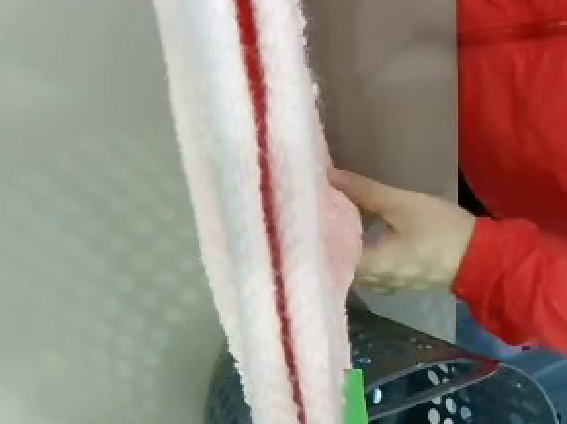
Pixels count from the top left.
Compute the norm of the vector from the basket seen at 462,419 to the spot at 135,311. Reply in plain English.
28.5 cm

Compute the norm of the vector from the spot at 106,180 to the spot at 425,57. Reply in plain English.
28.3 cm

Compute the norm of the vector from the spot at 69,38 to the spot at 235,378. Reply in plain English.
28.3 cm

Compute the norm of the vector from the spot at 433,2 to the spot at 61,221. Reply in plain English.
35.4 cm

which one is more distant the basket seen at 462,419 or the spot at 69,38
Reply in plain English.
I'd go with the basket seen at 462,419.

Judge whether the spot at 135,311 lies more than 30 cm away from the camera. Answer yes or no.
Yes

